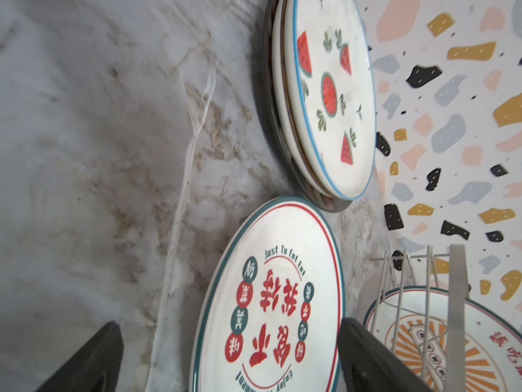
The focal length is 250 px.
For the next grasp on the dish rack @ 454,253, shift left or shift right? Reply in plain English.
Looks like right.
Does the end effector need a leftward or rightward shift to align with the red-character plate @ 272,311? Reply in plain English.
From what I can see, right.
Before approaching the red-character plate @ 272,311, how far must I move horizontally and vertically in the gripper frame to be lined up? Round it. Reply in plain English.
It's 1 inch right and 3 inches down in the gripper's frame.
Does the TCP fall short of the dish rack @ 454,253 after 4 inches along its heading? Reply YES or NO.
YES.
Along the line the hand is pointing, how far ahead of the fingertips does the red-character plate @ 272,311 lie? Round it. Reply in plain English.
Around 3 inches forward.
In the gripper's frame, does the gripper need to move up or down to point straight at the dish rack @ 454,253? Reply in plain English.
For pointing at the dish rack @ 454,253, the required vertical shift in gripper coordinates is down.
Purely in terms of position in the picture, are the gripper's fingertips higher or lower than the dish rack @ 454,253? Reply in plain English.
In the picture, the gripper's fingertips appear lower than the dish rack @ 454,253.
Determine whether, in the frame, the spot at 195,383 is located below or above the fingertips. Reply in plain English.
In the frame, the spot at 195,383 is below the fingertips.
